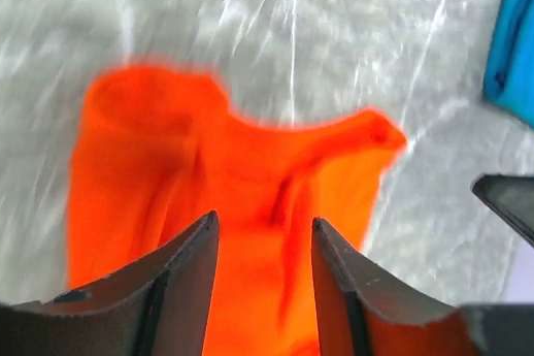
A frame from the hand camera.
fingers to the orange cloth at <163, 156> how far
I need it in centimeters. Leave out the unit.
8.6

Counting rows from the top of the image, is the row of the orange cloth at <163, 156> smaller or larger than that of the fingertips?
smaller

